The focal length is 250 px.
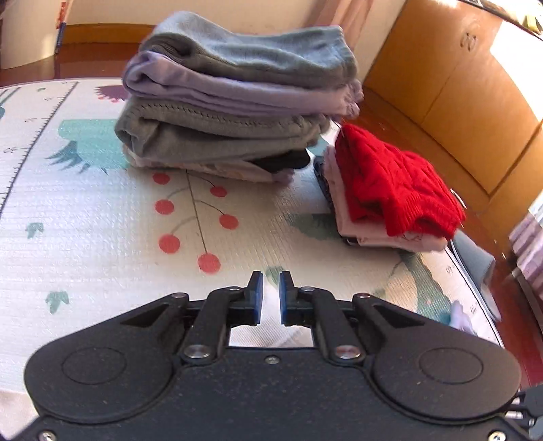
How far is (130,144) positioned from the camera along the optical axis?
219 millimetres

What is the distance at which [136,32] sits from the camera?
0.813m

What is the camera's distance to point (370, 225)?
0.307 metres

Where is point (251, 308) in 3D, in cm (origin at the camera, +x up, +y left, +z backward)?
(-3.5, 0.8, -9.4)

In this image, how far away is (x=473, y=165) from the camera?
0.894 m

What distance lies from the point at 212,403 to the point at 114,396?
23mm

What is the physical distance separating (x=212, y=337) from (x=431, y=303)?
0.396m

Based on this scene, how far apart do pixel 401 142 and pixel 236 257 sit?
3.721 feet

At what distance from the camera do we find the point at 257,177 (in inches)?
14.08

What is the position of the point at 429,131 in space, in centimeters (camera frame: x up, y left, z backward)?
(46.0, -83.0, -109.1)

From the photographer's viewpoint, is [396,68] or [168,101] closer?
[168,101]

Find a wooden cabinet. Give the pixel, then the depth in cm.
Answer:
[458, 85], 88.3 cm

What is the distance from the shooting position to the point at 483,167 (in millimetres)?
850

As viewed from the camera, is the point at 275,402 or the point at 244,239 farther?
the point at 244,239

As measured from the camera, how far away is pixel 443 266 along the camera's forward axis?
1.400 ft

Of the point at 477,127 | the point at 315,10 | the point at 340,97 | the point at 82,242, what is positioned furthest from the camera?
the point at 315,10

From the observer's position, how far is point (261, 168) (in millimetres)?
345

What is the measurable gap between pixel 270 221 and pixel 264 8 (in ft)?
4.009
